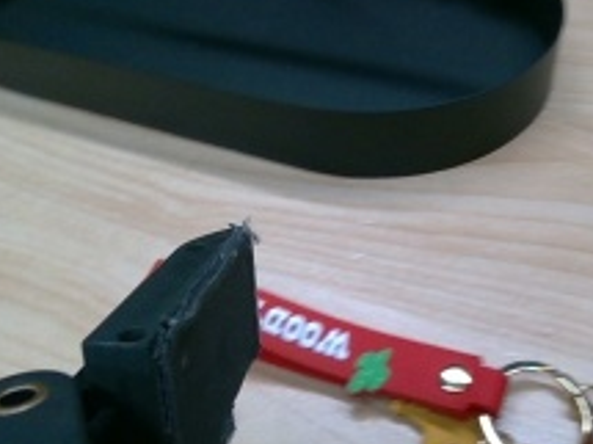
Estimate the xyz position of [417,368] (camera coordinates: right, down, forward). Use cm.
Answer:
(3.2, 3.8, 15.4)

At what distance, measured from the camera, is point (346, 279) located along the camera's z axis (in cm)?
18.9

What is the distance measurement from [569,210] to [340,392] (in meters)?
0.101

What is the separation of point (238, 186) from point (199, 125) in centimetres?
3.0

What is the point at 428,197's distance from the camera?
0.208 meters

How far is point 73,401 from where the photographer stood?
2.70 inches

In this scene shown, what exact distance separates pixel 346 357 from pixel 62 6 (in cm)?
26.7

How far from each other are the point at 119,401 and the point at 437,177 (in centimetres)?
16.3

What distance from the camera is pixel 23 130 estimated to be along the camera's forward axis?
0.269 meters

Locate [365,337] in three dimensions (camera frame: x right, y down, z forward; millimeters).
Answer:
(19, 32, 163)

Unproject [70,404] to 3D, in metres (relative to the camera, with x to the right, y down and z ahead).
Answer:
(-0.023, 0.019, 0.068)

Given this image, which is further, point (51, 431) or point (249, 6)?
point (249, 6)

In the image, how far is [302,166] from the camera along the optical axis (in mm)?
227

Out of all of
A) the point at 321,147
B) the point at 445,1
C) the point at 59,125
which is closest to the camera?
the point at 321,147

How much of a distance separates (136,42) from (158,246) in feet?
0.441

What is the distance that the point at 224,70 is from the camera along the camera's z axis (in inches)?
10.99

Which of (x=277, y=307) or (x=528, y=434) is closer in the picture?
(x=528, y=434)

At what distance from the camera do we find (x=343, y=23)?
0.964 ft

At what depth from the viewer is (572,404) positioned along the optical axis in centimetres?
14.7

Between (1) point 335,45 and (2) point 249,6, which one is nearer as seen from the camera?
(1) point 335,45

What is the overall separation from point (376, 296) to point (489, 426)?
0.054 m

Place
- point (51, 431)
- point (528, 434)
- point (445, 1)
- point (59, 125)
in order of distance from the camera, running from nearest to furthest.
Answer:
point (51, 431)
point (528, 434)
point (59, 125)
point (445, 1)

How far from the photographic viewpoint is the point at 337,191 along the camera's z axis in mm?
217
